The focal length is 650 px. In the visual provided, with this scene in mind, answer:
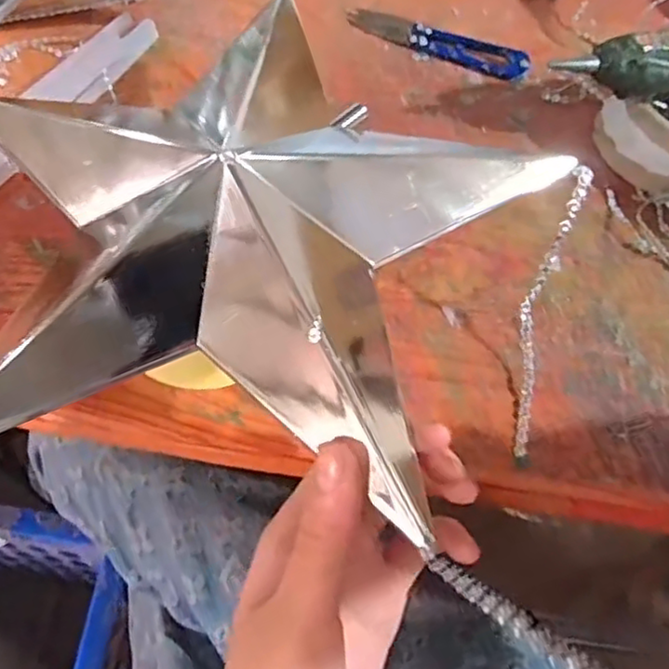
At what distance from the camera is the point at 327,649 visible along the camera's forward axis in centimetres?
20.2

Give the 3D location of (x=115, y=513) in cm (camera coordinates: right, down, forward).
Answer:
(-12.4, 9.7, 36.6)

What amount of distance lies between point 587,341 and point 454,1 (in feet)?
0.898

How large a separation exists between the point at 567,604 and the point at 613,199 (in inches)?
15.76

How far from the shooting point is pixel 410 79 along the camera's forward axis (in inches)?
16.07

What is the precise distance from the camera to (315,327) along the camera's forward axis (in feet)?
0.695

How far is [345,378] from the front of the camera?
0.211 meters

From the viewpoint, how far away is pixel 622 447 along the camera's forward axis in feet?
1.014

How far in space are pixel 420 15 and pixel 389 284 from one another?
23.3 cm

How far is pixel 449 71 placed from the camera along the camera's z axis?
416 millimetres

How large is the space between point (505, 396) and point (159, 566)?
0.688ft

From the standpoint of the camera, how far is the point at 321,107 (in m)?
0.383

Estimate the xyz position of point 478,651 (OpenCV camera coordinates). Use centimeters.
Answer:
(7.4, 16.6, 37.7)

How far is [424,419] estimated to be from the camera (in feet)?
0.977

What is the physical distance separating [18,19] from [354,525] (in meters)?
0.373

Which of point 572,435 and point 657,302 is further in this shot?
point 657,302

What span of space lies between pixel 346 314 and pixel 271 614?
0.313 feet

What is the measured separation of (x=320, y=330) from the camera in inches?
8.34

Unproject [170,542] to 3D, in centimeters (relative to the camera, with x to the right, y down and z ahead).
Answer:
(-9.1, 11.0, 36.1)
